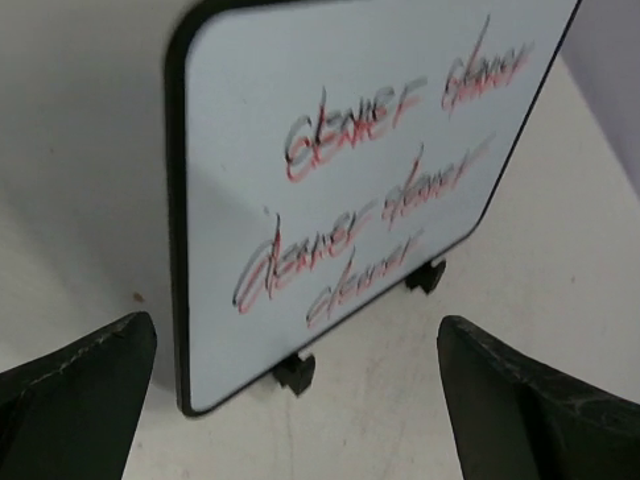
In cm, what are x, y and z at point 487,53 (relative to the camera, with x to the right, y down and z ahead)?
(9.0, -10.0, 28.4)

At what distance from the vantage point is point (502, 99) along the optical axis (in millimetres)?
332

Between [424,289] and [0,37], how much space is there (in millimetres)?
321

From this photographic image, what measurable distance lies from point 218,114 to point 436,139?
161 millimetres

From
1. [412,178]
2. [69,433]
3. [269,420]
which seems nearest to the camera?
[69,433]

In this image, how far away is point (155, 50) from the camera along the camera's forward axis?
29.6cm

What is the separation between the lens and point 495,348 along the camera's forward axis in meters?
0.112

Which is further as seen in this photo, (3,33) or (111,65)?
(111,65)

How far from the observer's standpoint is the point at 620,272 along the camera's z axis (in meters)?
0.722

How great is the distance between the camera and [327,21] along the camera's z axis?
7.21 inches

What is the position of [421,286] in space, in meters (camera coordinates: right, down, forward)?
(0.081, 0.038, 0.415)

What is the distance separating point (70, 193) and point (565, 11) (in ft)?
1.013

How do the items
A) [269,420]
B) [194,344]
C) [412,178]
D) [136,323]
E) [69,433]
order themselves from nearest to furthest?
[69,433], [136,323], [194,344], [412,178], [269,420]

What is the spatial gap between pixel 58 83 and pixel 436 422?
37.6cm

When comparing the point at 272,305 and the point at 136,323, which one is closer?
the point at 136,323

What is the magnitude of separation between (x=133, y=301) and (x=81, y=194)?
62 mm

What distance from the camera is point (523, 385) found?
9.0 cm

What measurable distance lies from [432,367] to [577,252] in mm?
309

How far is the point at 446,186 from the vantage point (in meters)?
0.347

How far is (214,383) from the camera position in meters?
0.263

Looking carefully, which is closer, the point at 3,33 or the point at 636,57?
the point at 3,33

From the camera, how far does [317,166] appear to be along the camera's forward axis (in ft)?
0.743

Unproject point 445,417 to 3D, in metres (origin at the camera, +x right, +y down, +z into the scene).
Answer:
(0.110, 0.156, 0.448)
